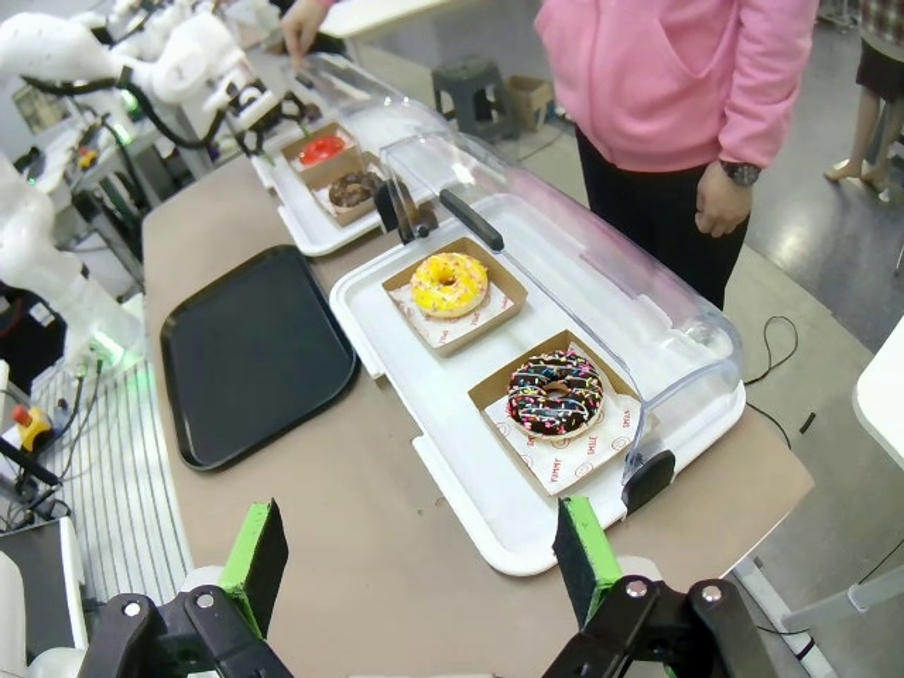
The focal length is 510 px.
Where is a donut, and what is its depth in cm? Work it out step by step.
Pixel: (557, 387)
Opposite edges: (507, 394), (602, 394)
Apparent size = 602 − 507 = 95 px
Actual size ≈ 9.2 cm
Depth = focal length × actual size ÷ apparent size = 510 × 9.2 ÷ 95 = 49.4 cm
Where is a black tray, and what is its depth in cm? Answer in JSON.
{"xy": [259, 356], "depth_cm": 66.2}
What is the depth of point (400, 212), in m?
0.667
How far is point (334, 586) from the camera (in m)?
0.452
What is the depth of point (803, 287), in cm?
154.4
